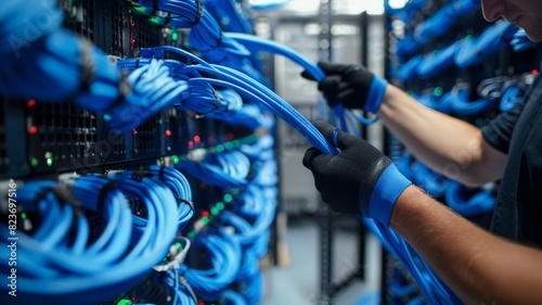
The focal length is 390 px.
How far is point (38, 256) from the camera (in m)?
0.320
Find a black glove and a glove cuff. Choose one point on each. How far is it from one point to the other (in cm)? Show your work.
Black glove: pixel (355, 176), depth: about 55.2 cm
Glove cuff: pixel (385, 194), depth: about 53.5 cm
Difference in the image plane: about 4.5 cm
Depth difference = 55.2 - 53.5 = 1.7 cm
Total distance = sqrt(difference in the image plane^2 + depth difference^2) = sqrt(4.5^2 + 1.7^2) = 4.8 cm
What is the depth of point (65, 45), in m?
0.324
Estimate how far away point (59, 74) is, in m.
0.321
